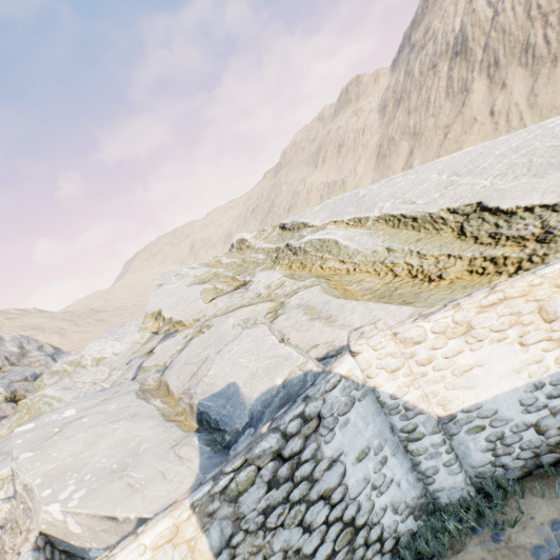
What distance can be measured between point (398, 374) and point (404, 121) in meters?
58.9

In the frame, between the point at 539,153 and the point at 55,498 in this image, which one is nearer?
the point at 55,498

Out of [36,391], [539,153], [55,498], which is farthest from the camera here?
[36,391]

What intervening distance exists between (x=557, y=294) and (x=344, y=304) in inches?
170

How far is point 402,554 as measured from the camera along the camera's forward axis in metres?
5.18

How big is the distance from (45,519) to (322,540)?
4.58 meters

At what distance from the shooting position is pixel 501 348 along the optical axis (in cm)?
511

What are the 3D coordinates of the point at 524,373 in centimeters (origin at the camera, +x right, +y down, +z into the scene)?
(375, 141, 512)

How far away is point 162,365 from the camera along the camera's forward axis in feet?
36.5

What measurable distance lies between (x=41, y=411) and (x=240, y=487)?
14183mm

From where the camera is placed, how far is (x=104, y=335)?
1716 centimetres

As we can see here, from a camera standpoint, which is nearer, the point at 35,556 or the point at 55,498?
the point at 35,556

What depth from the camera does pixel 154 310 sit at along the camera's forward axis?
50.2ft

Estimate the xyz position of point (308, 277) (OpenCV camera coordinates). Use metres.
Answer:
(0.92, -0.11, 10.43)

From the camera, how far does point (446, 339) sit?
5199 millimetres

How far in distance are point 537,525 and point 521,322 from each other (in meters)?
2.81

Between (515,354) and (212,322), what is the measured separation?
8687 millimetres

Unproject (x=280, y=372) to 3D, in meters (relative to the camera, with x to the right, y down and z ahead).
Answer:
(0.02, 1.63, 6.09)

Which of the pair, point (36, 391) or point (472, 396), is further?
point (36, 391)

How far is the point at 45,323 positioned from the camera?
62033 mm

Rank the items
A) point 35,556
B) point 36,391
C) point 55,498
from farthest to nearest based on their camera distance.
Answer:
point 36,391 → point 55,498 → point 35,556

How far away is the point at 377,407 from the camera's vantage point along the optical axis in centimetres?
547

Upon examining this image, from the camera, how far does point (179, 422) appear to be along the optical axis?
6915 mm
